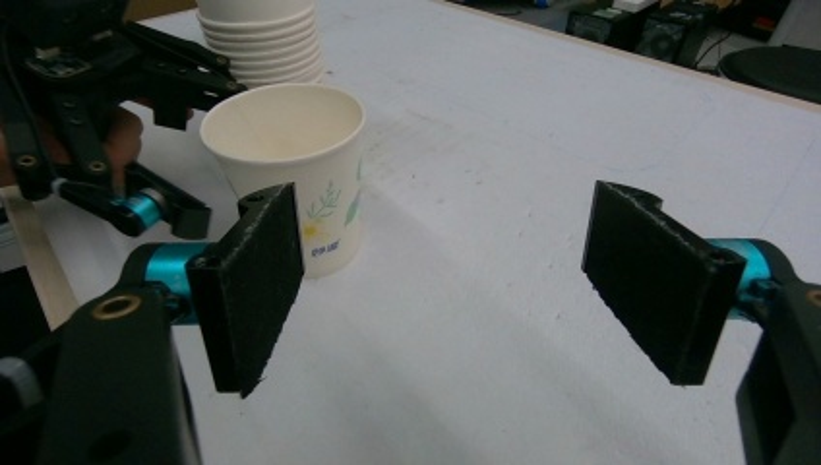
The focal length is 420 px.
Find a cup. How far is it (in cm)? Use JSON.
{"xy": [281, 130], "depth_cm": 21.6}
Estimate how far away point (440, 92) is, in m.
0.382
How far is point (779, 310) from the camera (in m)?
0.068
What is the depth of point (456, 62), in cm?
43.0
